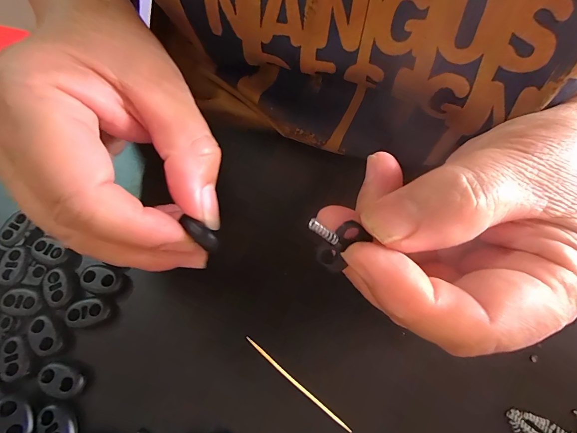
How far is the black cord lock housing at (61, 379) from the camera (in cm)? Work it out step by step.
Endpoints: (37, 380), (85, 380)
Real span: about 2.3 cm
Span in the image = 85 - 37 = 48 px
Focal length: about 320 px
Distance = focal length * real span / span in the image = 320 * 2.3 / 48 = 15.3 cm
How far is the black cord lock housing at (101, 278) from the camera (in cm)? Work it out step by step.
Endpoints: (79, 279), (123, 279)
Real span: about 2.3 cm
Span in the image = 123 - 79 = 44 px
Distance = focal length * real span / span in the image = 320 * 2.3 / 44 = 16.7 cm
